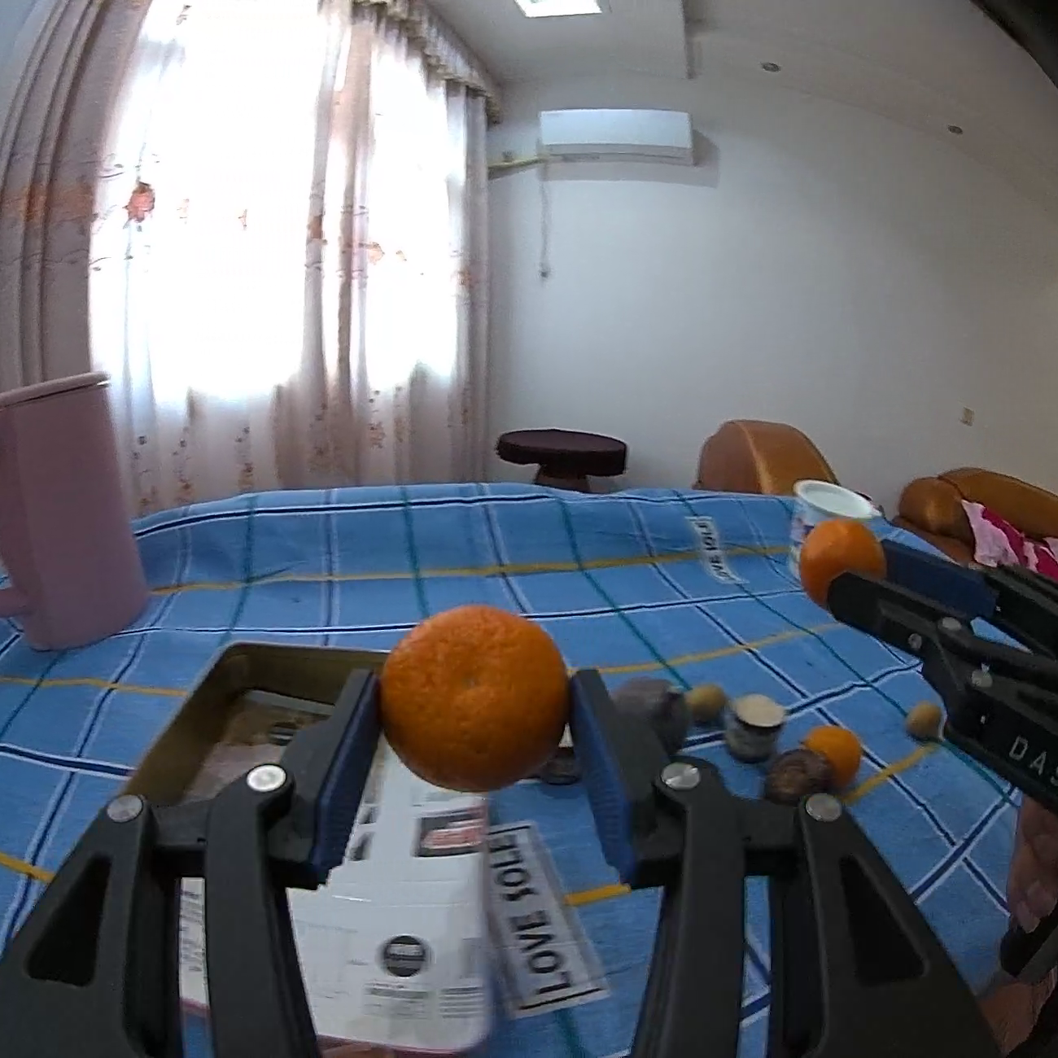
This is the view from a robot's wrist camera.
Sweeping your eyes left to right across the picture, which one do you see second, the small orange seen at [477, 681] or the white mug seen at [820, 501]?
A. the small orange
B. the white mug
B.
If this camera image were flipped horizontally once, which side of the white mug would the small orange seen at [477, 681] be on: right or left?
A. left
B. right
B.
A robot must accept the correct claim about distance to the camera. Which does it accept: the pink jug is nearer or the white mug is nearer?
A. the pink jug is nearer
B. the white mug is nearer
A.
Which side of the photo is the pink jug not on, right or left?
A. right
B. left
A.
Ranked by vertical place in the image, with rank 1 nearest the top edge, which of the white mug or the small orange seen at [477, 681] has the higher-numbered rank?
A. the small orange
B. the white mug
A.
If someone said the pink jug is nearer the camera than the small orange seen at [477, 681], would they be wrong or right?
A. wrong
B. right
A.
